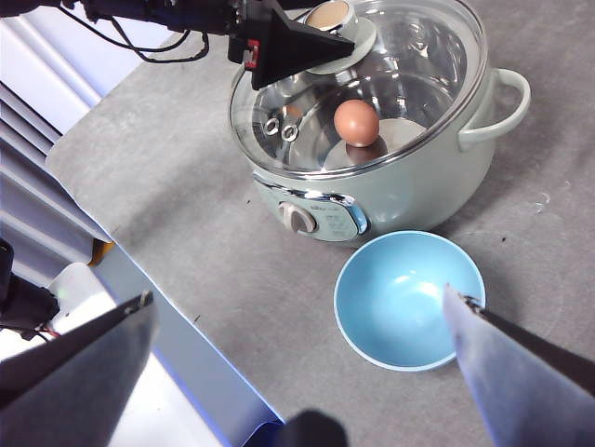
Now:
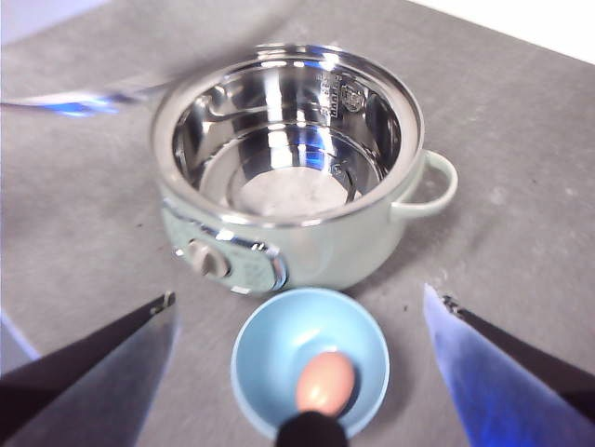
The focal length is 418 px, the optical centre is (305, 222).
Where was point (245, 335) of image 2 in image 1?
[340, 279]
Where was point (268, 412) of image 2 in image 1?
[368, 343]
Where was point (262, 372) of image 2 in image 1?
[361, 310]
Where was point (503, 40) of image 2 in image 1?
out of view
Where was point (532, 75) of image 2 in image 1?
out of view
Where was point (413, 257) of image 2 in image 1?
[509, 186]
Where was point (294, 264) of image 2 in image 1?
[371, 208]
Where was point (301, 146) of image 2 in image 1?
[374, 99]
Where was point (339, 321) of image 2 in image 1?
[429, 258]
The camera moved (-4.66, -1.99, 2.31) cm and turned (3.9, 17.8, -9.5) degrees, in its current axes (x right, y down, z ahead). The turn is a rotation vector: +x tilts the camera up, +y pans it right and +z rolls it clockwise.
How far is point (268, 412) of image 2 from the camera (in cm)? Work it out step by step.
Match in image 1: (368, 343)
Lens distortion: small
With the camera's turn undone = (368, 343) rotated by (-3.9, -17.8, 9.5) degrees = (213, 374)
Shift in x = 213 - 268 = -55 px
Pixels from centre = 213 - 305 = -92 px
Depth = (focal length · move right - pixels from centre · move ahead) / shift = (418 · (-4.66) - (-92) · 2.31) / (-55) = (-1947.88 - (-212.52)) / (-55) = -1735.36 / (-55) = 31.6 cm
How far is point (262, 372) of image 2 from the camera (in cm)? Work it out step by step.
Match in image 1: (361, 310)
Lens distortion: small
With the camera's turn undone = (361, 310) rotated by (-3.9, -17.8, 9.5) degrees = (212, 339)
Shift in x = 212 - 262 = -50 px
Pixels from centre = 212 - 305 = -93 px
Depth = (focal length · move right - pixels from centre · move ahead) / shift = (418 · (-4.66) - (-93) · 2.31) / (-50) = (-1947.88 - (-214.83)) / (-50) = -1733.05 / (-50) = 34.7 cm
